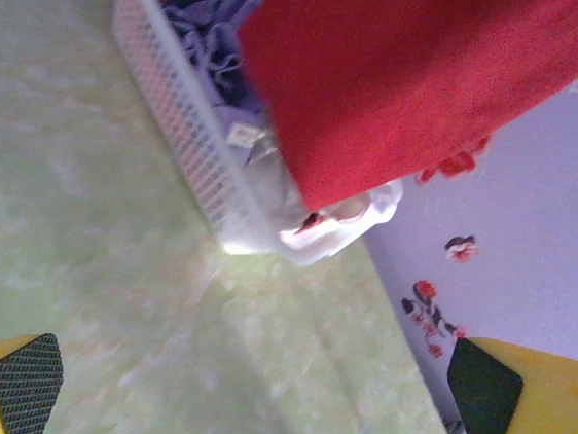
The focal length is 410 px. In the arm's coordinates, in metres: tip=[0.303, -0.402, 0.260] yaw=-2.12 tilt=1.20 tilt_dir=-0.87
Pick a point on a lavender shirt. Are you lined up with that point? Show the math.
Lavender shirt: at (213, 11)
Going straight down, the gripper lands at: (10, 410)
Offset right in the picture ~ 0.048 m
Offset up in the picture ~ 0.340 m
Picture right, in the arm's axes = (cos(yaw), sin(yaw)) = (cos(-2.12), sin(-2.12)) = (-0.522, -0.853)
Picture up, in the arm's axes = (-sin(yaw), cos(yaw)) = (0.853, -0.522)
Move = offset right * picture right + offset up * picture up = 0.048 * (-0.522, -0.853) + 0.340 * (0.853, -0.522) = (0.265, -0.218) m
Goal = tip + move = (0.303, -0.402) + (0.265, -0.218) = (0.568, -0.620) m
Distance to move = sqrt(0.265**2 + (-0.218)**2) = 0.343 m
Lined up (within 0.02 m)? 0.343 >= 0.02, so no
